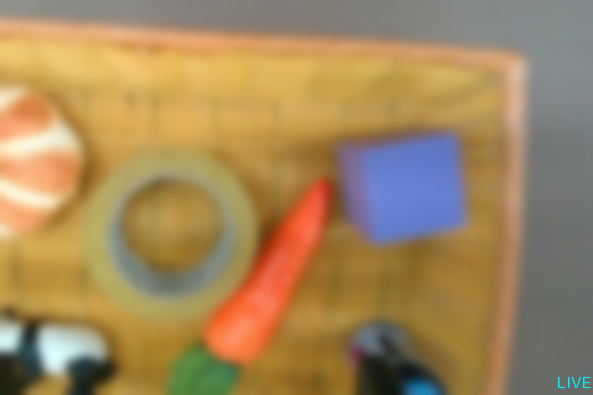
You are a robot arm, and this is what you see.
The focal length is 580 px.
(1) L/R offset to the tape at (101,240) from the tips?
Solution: Left by 6.7 centimeters
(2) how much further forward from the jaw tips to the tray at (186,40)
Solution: 19.1 centimeters
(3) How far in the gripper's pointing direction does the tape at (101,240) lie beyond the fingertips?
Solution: 20.5 centimeters
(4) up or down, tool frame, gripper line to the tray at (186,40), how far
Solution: Up by 12.3 centimeters
